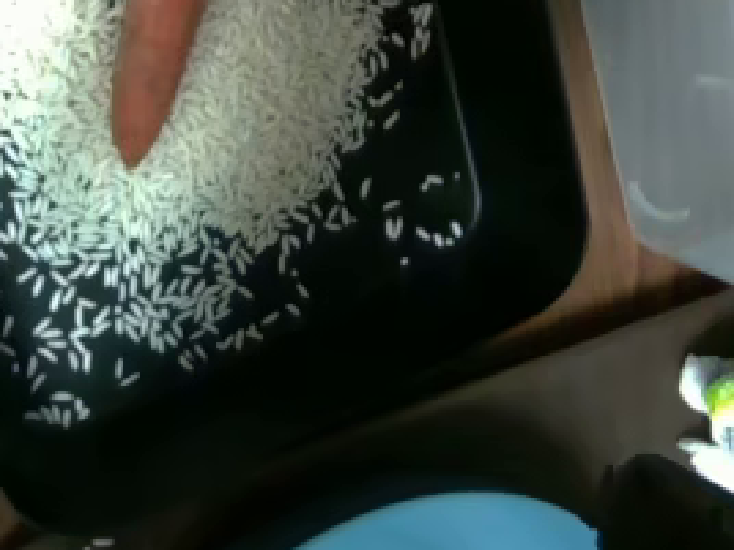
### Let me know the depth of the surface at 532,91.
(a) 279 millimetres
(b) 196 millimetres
(a)

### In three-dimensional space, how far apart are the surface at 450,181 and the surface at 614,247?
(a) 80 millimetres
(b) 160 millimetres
(a)

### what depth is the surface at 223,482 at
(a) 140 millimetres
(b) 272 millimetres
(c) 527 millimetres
(b)

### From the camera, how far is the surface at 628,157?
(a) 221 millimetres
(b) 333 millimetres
(b)

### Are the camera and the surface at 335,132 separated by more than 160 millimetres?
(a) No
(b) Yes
(b)

